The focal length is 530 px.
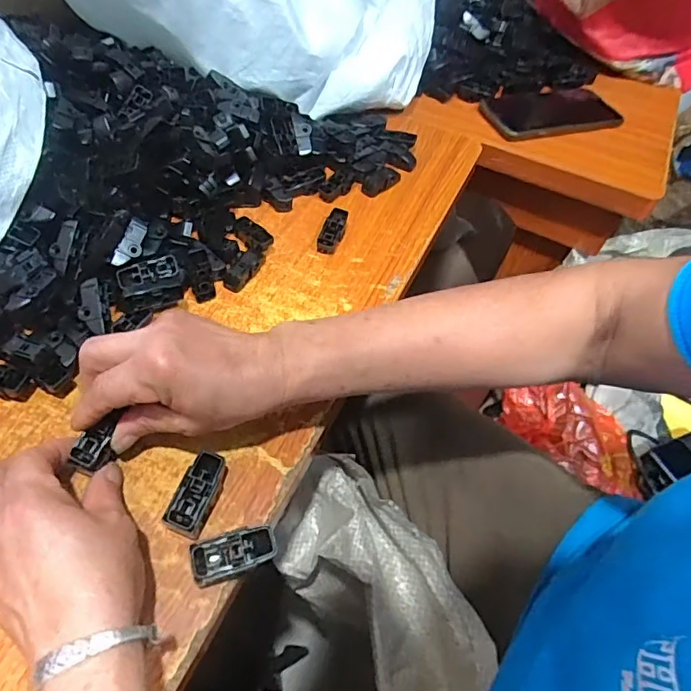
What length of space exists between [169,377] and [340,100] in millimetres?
411

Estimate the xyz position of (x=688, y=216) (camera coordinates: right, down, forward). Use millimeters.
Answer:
(526, -205, 847)

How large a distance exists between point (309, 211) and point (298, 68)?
15.5 centimetres

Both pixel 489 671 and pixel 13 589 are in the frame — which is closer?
pixel 13 589

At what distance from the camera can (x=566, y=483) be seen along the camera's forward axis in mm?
496

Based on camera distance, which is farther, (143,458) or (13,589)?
(143,458)

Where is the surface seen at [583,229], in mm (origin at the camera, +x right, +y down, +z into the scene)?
(296, -151, 680)

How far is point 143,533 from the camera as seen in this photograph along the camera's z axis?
1.100ft

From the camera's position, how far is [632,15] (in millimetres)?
693

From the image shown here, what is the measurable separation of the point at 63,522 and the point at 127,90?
37.6 cm

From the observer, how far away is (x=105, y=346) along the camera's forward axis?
31.5 centimetres

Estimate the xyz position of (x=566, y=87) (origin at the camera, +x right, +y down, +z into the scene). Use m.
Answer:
(0.299, -0.356, 0.715)

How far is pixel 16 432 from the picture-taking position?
0.36m

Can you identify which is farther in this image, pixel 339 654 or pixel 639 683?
pixel 339 654

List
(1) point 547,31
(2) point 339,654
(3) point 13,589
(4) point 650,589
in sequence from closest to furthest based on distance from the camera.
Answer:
(3) point 13,589
(4) point 650,589
(2) point 339,654
(1) point 547,31

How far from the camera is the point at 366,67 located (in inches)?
23.09

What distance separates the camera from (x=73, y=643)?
0.24m

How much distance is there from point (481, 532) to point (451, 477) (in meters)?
0.05

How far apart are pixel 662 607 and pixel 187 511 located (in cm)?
25.4

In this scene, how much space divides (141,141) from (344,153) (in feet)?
0.69

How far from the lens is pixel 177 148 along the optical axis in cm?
44.5

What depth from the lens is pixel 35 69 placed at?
15.53 inches

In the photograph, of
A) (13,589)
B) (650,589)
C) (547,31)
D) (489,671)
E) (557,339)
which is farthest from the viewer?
(547,31)
